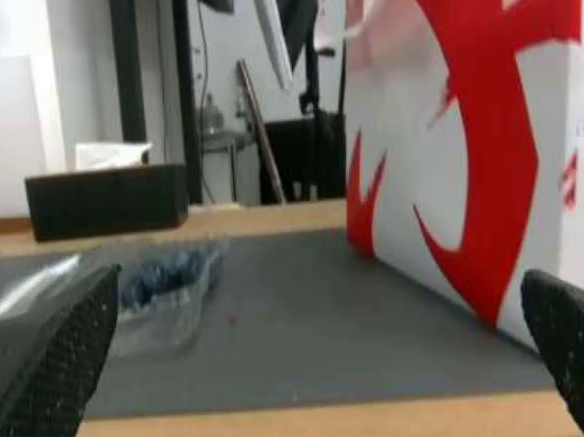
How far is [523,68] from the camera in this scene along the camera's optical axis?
273 millimetres

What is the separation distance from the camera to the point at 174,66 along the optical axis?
139.3 cm

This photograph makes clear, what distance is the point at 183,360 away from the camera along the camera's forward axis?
31.6 centimetres

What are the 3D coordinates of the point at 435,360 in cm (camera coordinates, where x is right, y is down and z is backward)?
(8.7, 6.5, -29.1)

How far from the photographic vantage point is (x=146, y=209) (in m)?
0.75

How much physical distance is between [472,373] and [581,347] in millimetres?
185

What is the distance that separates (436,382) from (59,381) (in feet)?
0.73

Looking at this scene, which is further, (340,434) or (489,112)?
(489,112)

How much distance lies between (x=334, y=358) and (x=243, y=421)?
7.8 cm

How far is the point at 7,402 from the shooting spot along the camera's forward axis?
72 mm

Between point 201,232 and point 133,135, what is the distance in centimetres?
43.8

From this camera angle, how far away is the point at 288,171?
2.93m

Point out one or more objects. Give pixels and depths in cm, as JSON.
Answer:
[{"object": "bag", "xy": [496, 96], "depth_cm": 29.2}, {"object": "container", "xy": [167, 290], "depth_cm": 42.3}]

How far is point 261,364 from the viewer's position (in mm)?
303

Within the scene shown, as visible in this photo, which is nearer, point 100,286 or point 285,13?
point 100,286

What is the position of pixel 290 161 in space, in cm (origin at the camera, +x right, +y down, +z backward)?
(-1.2, -25.1, -291.7)

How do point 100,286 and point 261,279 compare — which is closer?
point 100,286

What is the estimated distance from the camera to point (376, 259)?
0.49m
